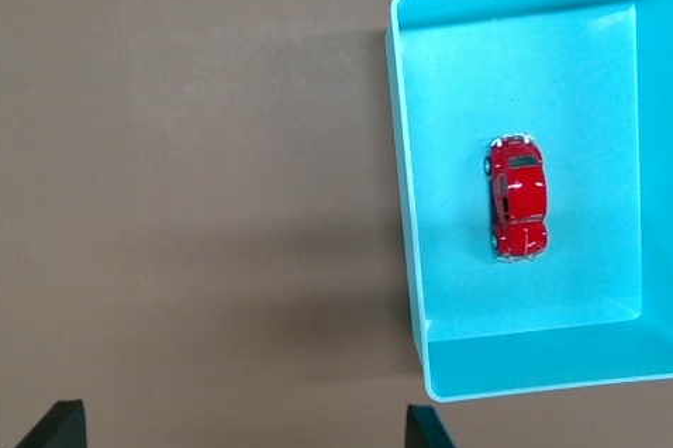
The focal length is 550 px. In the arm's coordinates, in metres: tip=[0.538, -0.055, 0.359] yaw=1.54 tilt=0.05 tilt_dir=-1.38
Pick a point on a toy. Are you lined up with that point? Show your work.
Toy: pixel (513, 165)
Spot straight below the gripper: (289, 235)
Gap right in the picture ≈ 0.195 m
Gap up in the picture ≈ 0.065 m
Picture right, in the arm's axes = (cos(yaw), sin(yaw)) = (cos(1.54), sin(1.54)) = (0.031, 1.000)
Picture up, in the arm's axes = (-sin(yaw), cos(yaw)) = (-1.000, 0.031)
Move = gap right × picture right + gap up × picture up = 0.195 × (0.031, 1.000) + 0.065 × (-1.000, 0.031) = (-0.059, 0.197) m
Target = tip + move = (0.538, -0.055) + (-0.059, 0.197) = (0.479, 0.142) m
Distance to move = √((-0.059)² + 0.197²) = 0.206 m
Lined up (within 0.02 m)? 0.206 ≥ 0.02, so no
